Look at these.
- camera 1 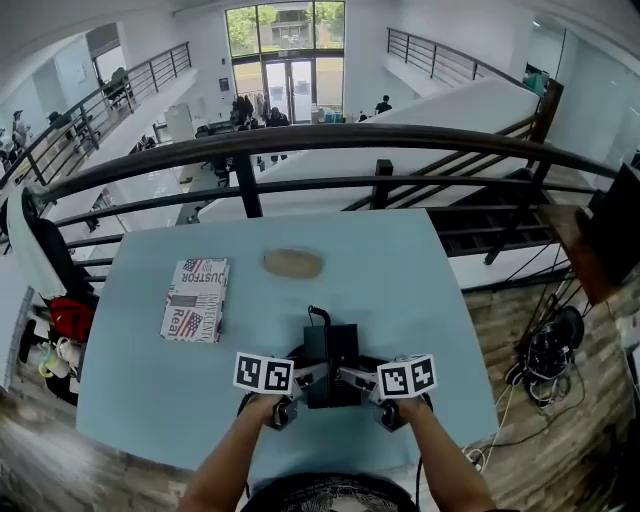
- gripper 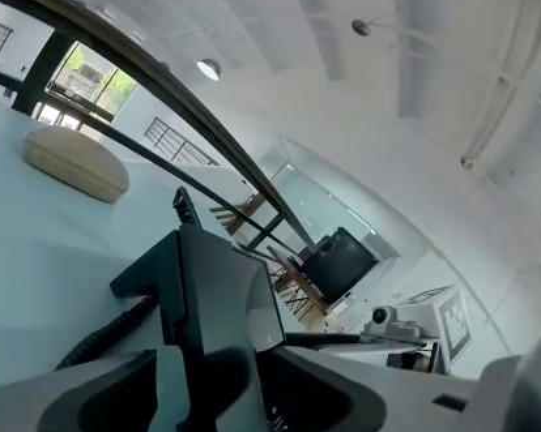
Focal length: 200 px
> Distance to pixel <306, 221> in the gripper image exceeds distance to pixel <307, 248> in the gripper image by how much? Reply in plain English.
Along the depth axis, pixel <306, 221> in the gripper image lies beyond pixel <307, 248> in the gripper image by 3.19 meters.
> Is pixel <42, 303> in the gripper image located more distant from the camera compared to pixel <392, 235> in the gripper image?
No
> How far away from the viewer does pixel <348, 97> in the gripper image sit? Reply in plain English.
Seen from the camera, pixel <348, 97> in the gripper image lies at a depth of 3.52 meters.
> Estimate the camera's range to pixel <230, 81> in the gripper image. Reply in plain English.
The depth at pixel <230, 81> in the gripper image is 4.88 meters.
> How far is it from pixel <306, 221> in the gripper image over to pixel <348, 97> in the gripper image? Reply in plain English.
A string stretched from pixel <306, 221> in the gripper image to pixel <348, 97> in the gripper image would measure 2.75 meters.
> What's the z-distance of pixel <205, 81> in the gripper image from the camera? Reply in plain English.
Pixel <205, 81> in the gripper image has a depth from the camera of 5.32 meters.
